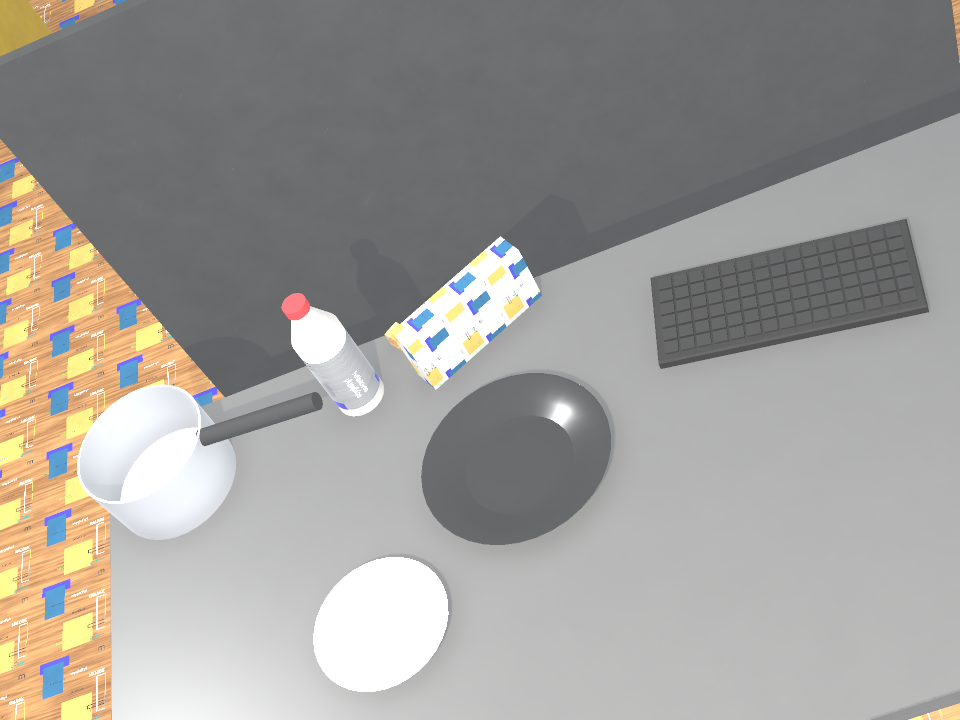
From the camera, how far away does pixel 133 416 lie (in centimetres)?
182.0

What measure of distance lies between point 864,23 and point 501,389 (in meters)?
0.819

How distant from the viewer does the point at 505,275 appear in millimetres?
1720

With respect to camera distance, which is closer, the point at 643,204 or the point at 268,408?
the point at 268,408

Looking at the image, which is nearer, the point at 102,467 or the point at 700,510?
the point at 700,510

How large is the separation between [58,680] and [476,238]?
3.930ft

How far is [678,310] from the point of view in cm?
166.8

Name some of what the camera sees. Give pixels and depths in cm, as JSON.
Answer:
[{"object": "keyboard", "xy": [787, 294], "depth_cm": 162.7}]

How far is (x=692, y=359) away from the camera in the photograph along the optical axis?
1.633m

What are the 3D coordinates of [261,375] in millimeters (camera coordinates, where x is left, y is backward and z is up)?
(365, -2393, -26)

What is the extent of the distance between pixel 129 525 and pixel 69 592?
3.742ft

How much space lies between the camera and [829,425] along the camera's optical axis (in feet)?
5.015

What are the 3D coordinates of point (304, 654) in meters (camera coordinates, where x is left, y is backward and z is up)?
(0.195, -1.594, -0.328)

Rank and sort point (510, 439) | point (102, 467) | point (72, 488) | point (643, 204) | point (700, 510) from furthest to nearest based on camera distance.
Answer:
point (72, 488), point (643, 204), point (102, 467), point (510, 439), point (700, 510)

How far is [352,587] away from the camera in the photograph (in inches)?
63.31

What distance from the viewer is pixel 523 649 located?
1502 millimetres

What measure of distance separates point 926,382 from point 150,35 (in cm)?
106.2

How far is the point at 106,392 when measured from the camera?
10.154 ft
